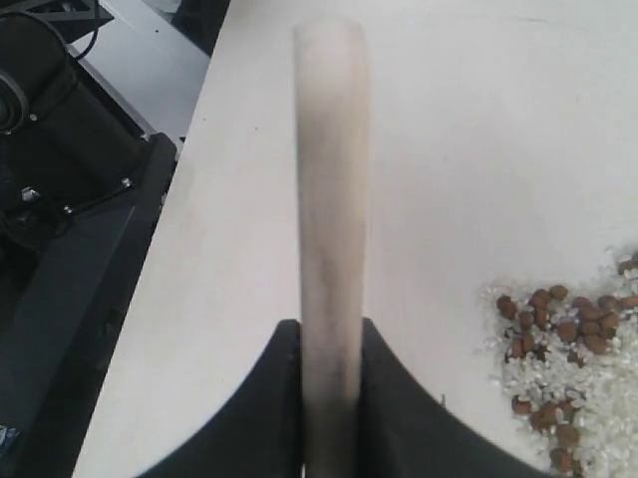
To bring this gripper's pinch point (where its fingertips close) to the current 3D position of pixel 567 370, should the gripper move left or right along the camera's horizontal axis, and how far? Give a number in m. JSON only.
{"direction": "right", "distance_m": 0.098}

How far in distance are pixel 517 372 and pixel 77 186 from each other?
40.4 centimetres

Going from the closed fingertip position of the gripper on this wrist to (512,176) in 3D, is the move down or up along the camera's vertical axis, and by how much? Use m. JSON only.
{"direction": "up", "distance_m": 0.060}

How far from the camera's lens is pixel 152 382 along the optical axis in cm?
31.5

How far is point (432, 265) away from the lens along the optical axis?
27.6cm

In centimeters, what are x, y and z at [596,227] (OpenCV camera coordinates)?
(13.8, 0.4, 24.6)

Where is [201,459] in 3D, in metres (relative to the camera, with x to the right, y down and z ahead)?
(-0.015, 0.032, 0.065)

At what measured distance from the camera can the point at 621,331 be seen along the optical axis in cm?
20.1

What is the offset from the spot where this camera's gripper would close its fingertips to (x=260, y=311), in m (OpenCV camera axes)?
(-0.038, 0.024, 0.192)

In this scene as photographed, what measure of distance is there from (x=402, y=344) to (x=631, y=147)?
0.163 m

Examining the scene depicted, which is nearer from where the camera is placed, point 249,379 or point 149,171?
point 249,379

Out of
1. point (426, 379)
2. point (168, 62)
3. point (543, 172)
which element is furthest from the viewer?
point (168, 62)

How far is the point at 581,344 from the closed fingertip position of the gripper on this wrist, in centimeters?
13.6

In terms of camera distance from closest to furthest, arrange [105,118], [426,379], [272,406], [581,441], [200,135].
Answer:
[272,406], [581,441], [426,379], [105,118], [200,135]

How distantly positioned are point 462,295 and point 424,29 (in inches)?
11.83

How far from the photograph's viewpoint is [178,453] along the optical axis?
68mm

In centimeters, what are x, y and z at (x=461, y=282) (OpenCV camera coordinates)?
(7.6, 3.3, 26.0)

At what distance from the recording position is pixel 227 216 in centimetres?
40.3

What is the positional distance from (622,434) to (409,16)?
0.421m

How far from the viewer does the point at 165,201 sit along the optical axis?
468 millimetres

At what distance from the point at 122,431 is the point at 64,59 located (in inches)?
12.74

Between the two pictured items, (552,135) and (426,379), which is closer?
(426,379)

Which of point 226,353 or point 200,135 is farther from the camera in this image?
point 200,135

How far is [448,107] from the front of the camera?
366 mm

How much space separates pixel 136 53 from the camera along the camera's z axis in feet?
4.393

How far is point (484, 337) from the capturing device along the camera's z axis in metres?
0.232

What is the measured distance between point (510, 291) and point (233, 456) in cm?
20.5
